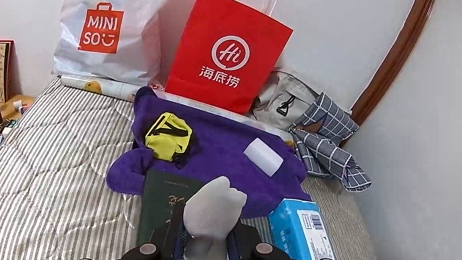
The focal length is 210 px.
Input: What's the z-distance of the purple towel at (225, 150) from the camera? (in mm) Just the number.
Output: 435
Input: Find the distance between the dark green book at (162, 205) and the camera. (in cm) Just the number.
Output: 23.3
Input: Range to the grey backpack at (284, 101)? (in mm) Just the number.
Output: 542
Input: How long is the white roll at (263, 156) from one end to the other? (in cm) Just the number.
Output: 8.2
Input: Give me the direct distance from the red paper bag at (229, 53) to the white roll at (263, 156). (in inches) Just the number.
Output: 9.4
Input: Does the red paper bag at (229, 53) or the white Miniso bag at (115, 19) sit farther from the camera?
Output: red paper bag
